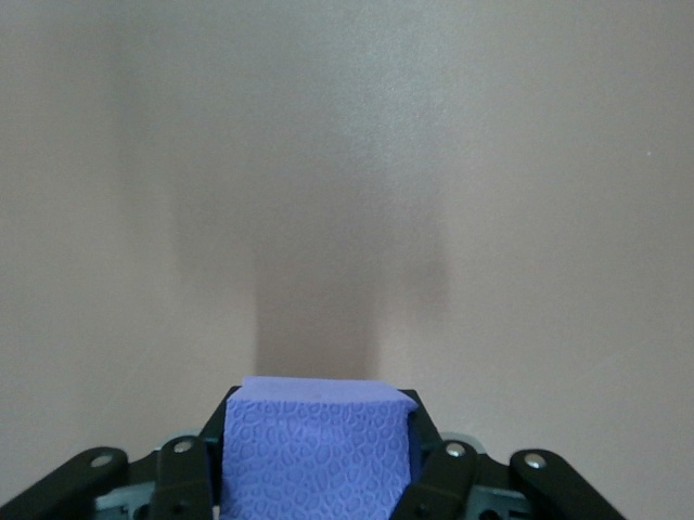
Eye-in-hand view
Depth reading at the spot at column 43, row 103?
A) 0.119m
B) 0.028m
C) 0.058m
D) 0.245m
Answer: D)
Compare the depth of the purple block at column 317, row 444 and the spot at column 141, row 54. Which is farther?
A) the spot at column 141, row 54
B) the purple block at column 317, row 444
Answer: A)
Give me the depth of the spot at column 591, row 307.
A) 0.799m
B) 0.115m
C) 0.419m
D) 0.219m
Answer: D)
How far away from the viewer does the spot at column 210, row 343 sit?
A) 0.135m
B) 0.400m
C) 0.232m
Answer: C)
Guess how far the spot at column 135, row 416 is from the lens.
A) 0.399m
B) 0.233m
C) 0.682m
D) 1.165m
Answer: B)
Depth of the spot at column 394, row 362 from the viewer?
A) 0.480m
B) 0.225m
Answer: B)
